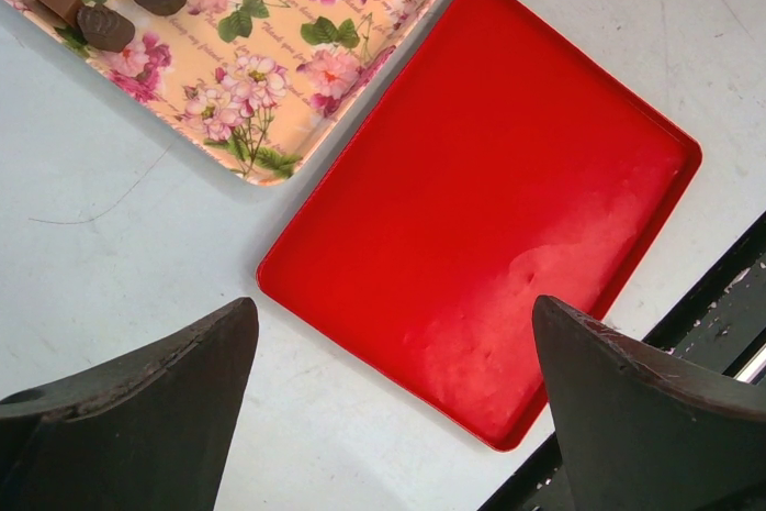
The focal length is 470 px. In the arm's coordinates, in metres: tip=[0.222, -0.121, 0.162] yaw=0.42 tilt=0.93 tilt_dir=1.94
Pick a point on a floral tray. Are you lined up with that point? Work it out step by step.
Floral tray: at (248, 68)
Where the gripper would land if lowered vertically: (377, 285)
Offset right in the image: about -0.083 m
Offset up in the image: about 0.137 m
Image right, in the arm's axes = (cos(yaw), sin(yaw)) = (cos(0.42), sin(0.42)) = (0.913, 0.408)
Image up, in the arm's axes = (-sin(yaw), cos(yaw)) = (-0.408, 0.913)
Move = offset right * image right + offset up * image up = -0.083 * (0.913, 0.408) + 0.137 * (-0.408, 0.913) = (-0.132, 0.091) m
Goal = tip + move = (0.222, -0.121) + (-0.132, 0.091) = (0.090, -0.030) m
Length of the move = sqrt((-0.132)^2 + 0.091^2) = 0.160 m
Lined up (within 0.02 m)? 0.160 >= 0.02, so no
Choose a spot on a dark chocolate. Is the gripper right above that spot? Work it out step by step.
Dark chocolate: at (109, 32)
Where the gripper would land if lowered vertically: (377, 285)
Offset right in the image: about -0.160 m
Offset up in the image: about 0.149 m
Image right, in the arm's axes = (cos(yaw), sin(yaw)) = (cos(0.42), sin(0.42)) = (0.913, 0.408)
Image up, in the arm's axes = (-sin(yaw), cos(yaw)) = (-0.408, 0.913)
Move = offset right * image right + offset up * image up = -0.160 * (0.913, 0.408) + 0.149 * (-0.408, 0.913) = (-0.207, 0.071) m
Goal = tip + move = (0.222, -0.121) + (-0.207, 0.071) = (0.015, -0.050) m
Length of the move = sqrt((-0.207)^2 + 0.071^2) = 0.219 m
Lined up (within 0.02 m)? 0.219 >= 0.02, so no
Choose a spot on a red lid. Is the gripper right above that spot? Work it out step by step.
Red lid: at (493, 198)
Where the gripper would land if lowered vertically: (377, 285)
Offset right in the image: about 0.076 m
Offset up in the image: about 0.057 m
Image right, in the arm's axes = (cos(yaw), sin(yaw)) = (cos(0.42), sin(0.42)) = (0.913, 0.408)
Image up, in the arm's axes = (-sin(yaw), cos(yaw)) = (-0.408, 0.913)
Move = offset right * image right + offset up * image up = 0.076 * (0.913, 0.408) + 0.057 * (-0.408, 0.913) = (0.046, 0.083) m
Goal = tip + move = (0.222, -0.121) + (0.046, 0.083) = (0.268, -0.038) m
Length of the move = sqrt(0.046^2 + 0.083^2) = 0.095 m
Lined up (within 0.02 m)? 0.095 >= 0.02, so no
